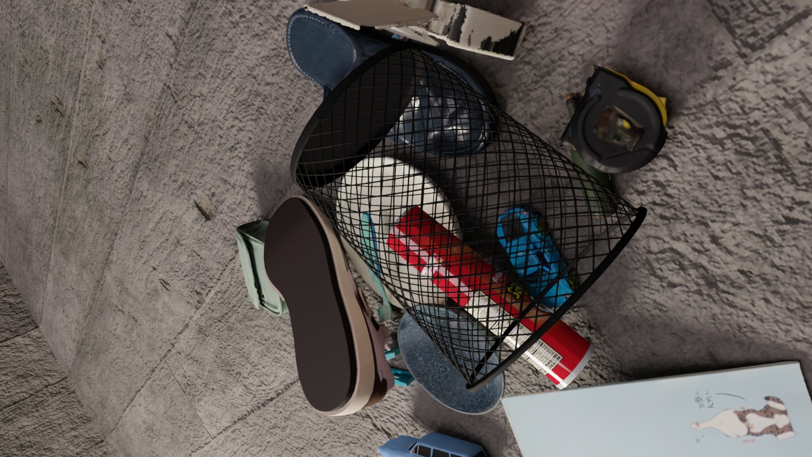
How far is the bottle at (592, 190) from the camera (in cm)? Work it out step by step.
Edges: (565, 95), (609, 215)
Real size across the line of sight ~ 10.6 cm
Size in the image = sqrt((609 - 565)**2 + (215 - 95)**2) = 128 px
Focal length ~ 580 px
Distance from the camera = focal length * real size / size in the image = 580 * 10.6 / 128 = 48.0 cm
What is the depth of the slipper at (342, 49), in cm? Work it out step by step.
Edges: (291, 58), (494, 119)
Real size across the line of sight ~ 20.8 cm
Size in the image = sqrt((494 - 291)**2 + (119 - 58)**2) = 212 px
Distance from the camera = focal length * real size / size in the image = 580 * 20.8 / 212 = 56.9 cm
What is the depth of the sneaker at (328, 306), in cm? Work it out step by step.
Edges: (292, 196), (358, 411)
Real size across the line of sight ~ 28.4 cm
Size in the image = sqrt((358 - 292)**2 + (411 - 196)**2) = 225 px
Distance from the camera = focal length * real size / size in the image = 580 * 28.4 / 225 = 73.2 cm
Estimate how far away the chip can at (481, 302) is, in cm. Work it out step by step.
Edges: (399, 220), (581, 370)
Real size across the line of sight ~ 22.5 cm
Size in the image = sqrt((581 - 399)**2 + (370 - 220)**2) = 236 px
Distance from the camera = focal length * real size / size in the image = 580 * 22.5 / 236 = 55.3 cm
